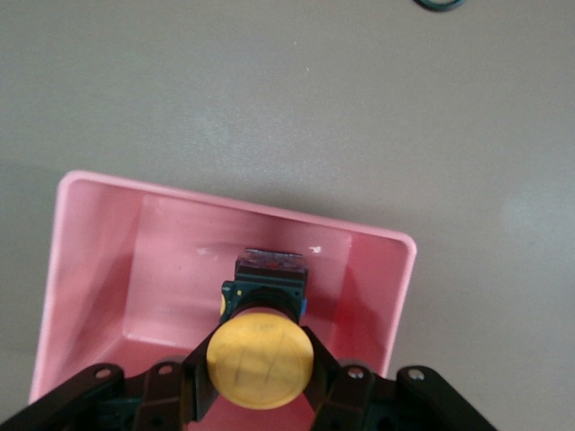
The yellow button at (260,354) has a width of 3.7 centimetres.
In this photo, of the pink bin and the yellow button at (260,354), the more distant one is the pink bin.
